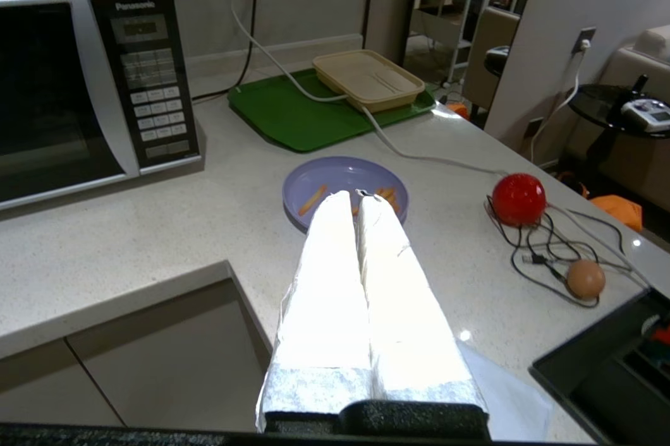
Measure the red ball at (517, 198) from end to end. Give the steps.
Physical span ≈ 8.7 cm
Opposite edges: (510, 174), (525, 226)
Span in the image = √((525 - 510)² + (226 - 174)²) = 54 px
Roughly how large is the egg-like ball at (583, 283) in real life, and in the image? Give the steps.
Physical span ≈ 5.5 cm
Opposite edges: (579, 299), (591, 261)
Span in the image = √((591 - 579)² + (299 - 261)²) = 40 px
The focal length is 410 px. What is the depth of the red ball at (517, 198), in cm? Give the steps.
Depth = focal length × physical span / span in the image = 410 × 8.7 / 54 = 66.1 cm
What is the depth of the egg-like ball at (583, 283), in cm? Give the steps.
Depth = focal length × physical span / span in the image = 410 × 5.5 / 40 = 56.4 cm
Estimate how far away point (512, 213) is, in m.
0.633
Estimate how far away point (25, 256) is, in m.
0.568
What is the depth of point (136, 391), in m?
0.644
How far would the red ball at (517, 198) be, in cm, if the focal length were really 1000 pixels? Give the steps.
Depth = focal length × physical span / span in the image = 1000 × 8.7 / 54 = 161.1 cm
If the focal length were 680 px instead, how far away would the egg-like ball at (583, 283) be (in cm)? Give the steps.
Depth = focal length × physical span / span in the image = 680 × 5.5 / 40 = 93.5 cm
